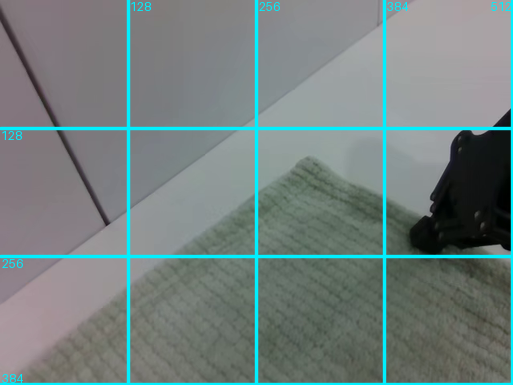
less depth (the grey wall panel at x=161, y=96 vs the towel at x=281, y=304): towel
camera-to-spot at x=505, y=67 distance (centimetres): 48.2
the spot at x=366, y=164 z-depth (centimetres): 41.2
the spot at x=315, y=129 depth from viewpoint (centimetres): 45.6
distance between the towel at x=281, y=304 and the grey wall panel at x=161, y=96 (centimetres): 18.7
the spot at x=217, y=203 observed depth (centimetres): 40.5
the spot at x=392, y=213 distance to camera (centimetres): 36.4
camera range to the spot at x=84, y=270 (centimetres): 37.5
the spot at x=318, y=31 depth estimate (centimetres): 49.5
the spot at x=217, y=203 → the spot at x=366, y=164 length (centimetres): 13.0
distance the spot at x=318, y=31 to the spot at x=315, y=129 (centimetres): 11.1
